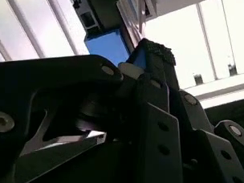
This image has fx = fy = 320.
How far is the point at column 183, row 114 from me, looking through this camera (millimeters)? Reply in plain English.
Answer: Relative to the camera, the point at column 183, row 114 sits at a depth of 116 mm.
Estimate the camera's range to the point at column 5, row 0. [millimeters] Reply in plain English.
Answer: Relative to the camera, the point at column 5, row 0 sits at a depth of 329 mm.
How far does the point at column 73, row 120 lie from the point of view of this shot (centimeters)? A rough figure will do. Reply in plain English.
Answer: The point at column 73, row 120 has a depth from the camera of 11 cm.
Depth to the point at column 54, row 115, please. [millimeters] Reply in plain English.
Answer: From where the picture was taken, the point at column 54, row 115 is about 103 mm away.
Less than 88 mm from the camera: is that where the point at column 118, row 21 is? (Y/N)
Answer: N.
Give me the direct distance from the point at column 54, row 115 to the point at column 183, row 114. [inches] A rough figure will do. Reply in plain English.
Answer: The point at column 183, row 114 lies at a distance from the point at column 54, row 115 of about 2 in.
